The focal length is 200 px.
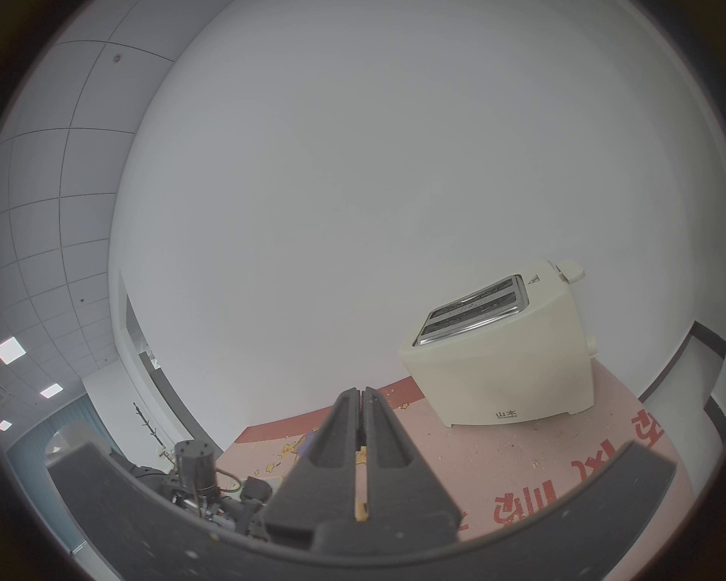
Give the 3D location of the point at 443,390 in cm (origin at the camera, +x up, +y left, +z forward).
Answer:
(-13.4, -10.9, 22.9)

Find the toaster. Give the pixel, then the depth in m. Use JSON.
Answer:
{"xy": [506, 347], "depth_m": 0.160}

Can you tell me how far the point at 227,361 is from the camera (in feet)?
2.19

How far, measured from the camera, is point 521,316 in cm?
14.9

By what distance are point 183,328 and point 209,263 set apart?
1.559 ft

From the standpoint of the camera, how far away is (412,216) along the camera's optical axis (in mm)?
367

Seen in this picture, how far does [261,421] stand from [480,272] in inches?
39.97

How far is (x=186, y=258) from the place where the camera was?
604 mm

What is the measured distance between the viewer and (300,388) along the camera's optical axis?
1.886 ft

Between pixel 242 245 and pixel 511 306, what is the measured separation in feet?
2.03

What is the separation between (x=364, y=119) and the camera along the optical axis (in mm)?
337

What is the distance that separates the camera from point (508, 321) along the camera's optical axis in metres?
0.16

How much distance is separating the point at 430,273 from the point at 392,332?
0.521 feet

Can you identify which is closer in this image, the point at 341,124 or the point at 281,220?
the point at 341,124

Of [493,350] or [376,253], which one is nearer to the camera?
[493,350]

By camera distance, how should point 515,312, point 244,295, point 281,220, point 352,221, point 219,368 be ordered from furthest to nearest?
point 219,368 > point 244,295 > point 281,220 > point 352,221 > point 515,312

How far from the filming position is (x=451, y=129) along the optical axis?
29.7 cm

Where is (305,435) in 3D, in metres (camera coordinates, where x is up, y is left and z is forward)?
(-0.417, 0.160, 0.463)
